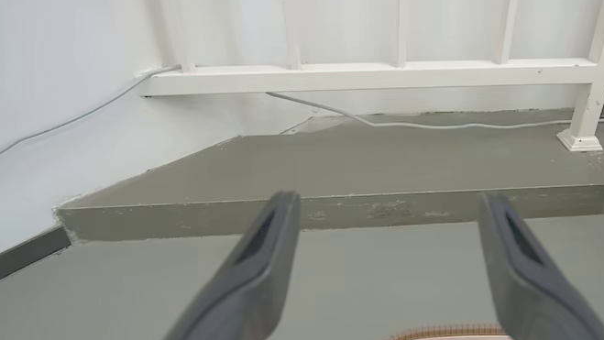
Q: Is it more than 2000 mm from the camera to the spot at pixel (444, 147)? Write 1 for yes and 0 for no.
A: 0
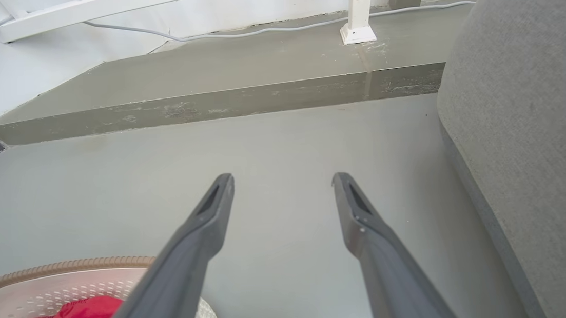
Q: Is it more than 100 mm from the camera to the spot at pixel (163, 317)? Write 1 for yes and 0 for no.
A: 0
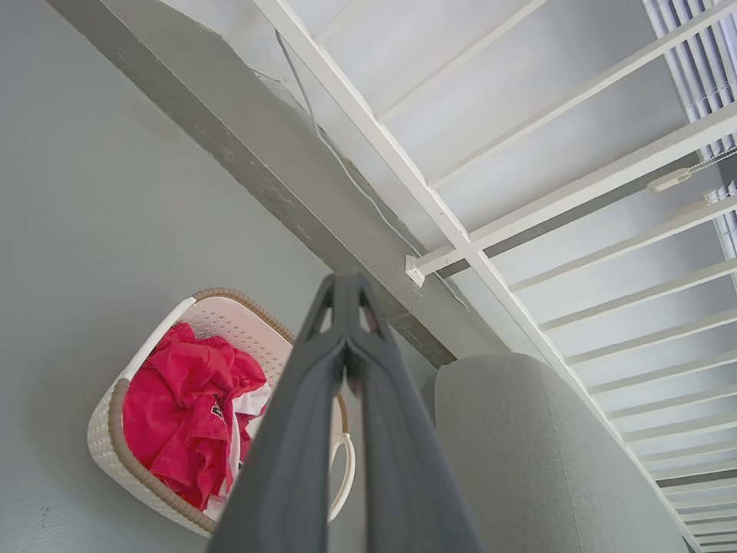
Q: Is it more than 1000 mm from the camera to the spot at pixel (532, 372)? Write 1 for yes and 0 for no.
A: 0
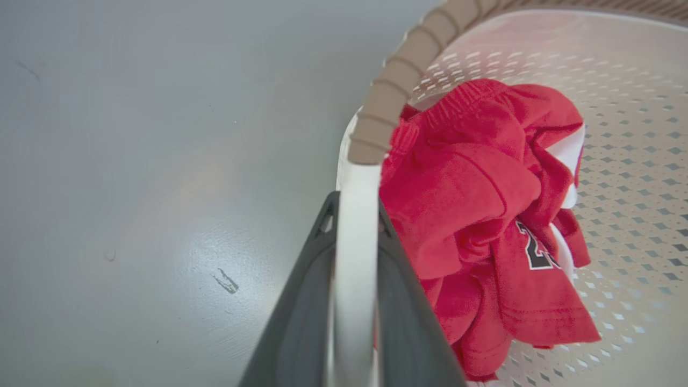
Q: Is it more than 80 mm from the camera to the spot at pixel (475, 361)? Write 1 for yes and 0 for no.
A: 1
